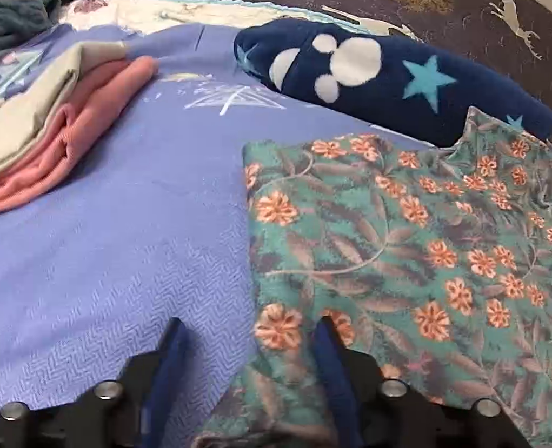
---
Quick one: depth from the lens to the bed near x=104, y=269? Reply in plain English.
It's about 13.1 cm away.
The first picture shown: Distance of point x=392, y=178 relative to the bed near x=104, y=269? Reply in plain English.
Roughly 16.2 cm.
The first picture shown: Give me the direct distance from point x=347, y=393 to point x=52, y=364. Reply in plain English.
Best guess: 10.5 cm.
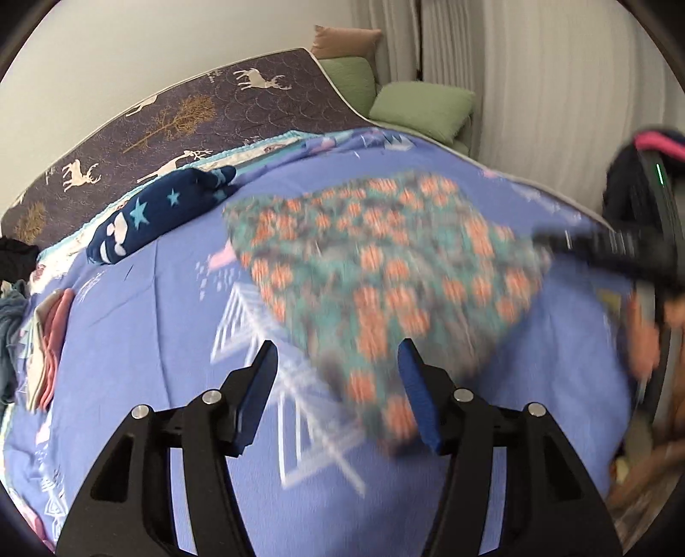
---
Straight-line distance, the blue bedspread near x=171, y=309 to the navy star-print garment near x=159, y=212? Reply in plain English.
Around 23.5 cm.
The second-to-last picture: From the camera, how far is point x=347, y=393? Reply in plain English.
Looks like 7.7 cm.
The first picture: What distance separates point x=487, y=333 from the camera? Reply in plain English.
12.2 cm from the camera.
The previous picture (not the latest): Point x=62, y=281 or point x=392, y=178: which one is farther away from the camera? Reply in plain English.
Looks like point x=392, y=178.
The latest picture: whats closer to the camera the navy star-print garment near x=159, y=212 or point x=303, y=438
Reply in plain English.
Point x=303, y=438 is closer to the camera.
